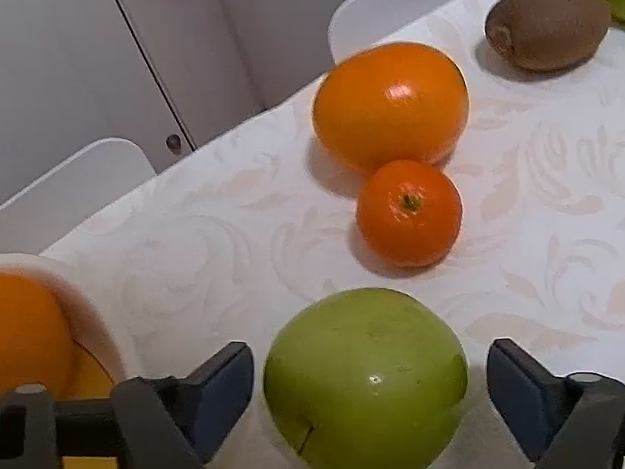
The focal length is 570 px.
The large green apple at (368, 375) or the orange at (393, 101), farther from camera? orange
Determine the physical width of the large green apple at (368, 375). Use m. 0.050
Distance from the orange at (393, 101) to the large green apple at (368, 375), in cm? 10.9
